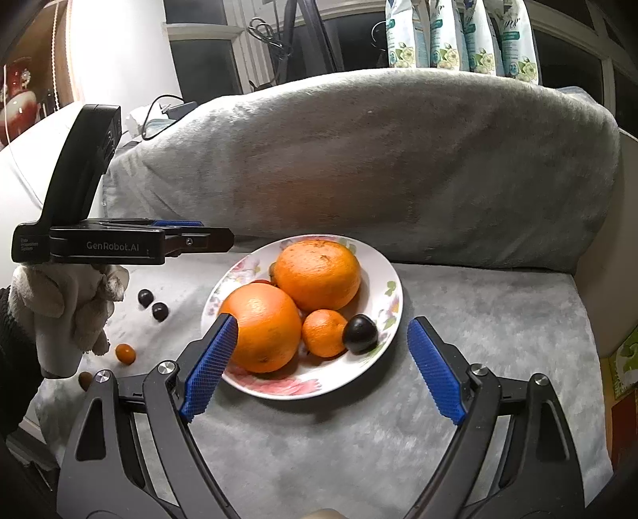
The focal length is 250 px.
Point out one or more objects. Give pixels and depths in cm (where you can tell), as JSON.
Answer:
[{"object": "sofa seat", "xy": [478, 319], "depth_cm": 17.6}, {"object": "brown fruit", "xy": [84, 379]}, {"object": "plate", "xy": [388, 303], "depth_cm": 18.5}, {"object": "oranges", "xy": [290, 291], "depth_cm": 18.8}]

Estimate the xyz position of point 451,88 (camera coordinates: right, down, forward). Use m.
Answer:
(0.102, -0.126, 0.139)

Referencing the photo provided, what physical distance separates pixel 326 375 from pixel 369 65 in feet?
5.868

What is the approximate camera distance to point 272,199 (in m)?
0.251

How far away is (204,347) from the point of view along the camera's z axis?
8.3cm

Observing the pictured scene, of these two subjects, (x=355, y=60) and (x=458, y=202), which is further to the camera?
(x=355, y=60)

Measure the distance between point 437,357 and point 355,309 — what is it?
0.420 ft

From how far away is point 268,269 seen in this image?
0.261 meters

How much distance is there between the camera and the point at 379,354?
5.76 inches

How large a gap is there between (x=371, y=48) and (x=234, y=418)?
1.830 m

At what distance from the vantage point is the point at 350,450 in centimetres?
12.1

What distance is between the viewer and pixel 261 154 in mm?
221

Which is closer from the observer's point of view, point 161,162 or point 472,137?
point 472,137

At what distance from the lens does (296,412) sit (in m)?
0.151

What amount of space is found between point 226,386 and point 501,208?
0.287 m

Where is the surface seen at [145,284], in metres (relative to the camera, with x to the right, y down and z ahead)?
(-0.274, 0.051, 0.311)

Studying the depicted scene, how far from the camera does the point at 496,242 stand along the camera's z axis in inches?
7.70

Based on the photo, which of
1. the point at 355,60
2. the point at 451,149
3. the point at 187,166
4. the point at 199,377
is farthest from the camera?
the point at 355,60
